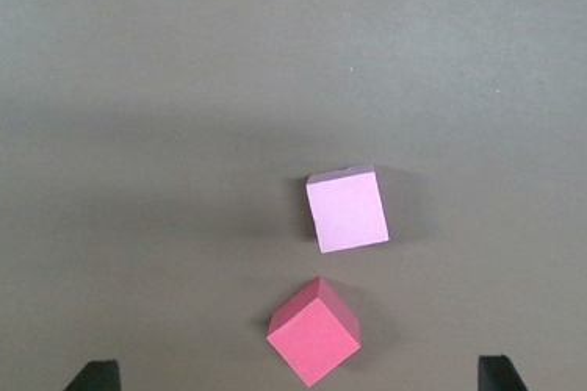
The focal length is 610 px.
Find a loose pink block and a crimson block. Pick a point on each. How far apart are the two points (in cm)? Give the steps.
Loose pink block: at (346, 210), depth ≈ 51.3 cm
Crimson block: at (313, 332), depth ≈ 52.3 cm
Difference across the image ≈ 11.0 cm
Depth difference = 52.3 - 51.3 = 1.0 cm
Straight-line distance = sqrt(difference across the image^2 + depth difference^2) = sqrt(11.0^2 + 1.0^2) = 11.0 cm
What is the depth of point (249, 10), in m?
0.554
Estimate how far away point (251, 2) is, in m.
0.553
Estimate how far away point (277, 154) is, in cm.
56.7
